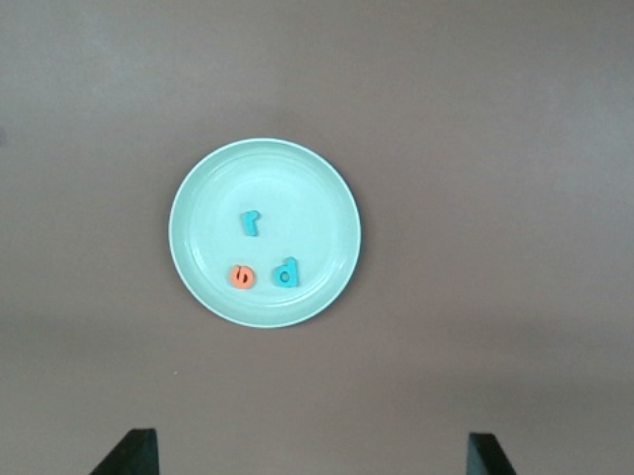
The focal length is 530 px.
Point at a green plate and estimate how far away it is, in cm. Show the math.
Pixel: (303, 192)
Edges: (169, 233), (361, 233)
Size in pixels = 361 - 169 = 192 px
Real size ≈ 20.1 cm
Depth = focal length * real size / size in pixels = 530 * 20.1 / 192 = 55.5 cm
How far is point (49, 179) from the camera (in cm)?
55.7
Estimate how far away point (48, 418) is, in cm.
59.6
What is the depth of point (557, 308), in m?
0.591
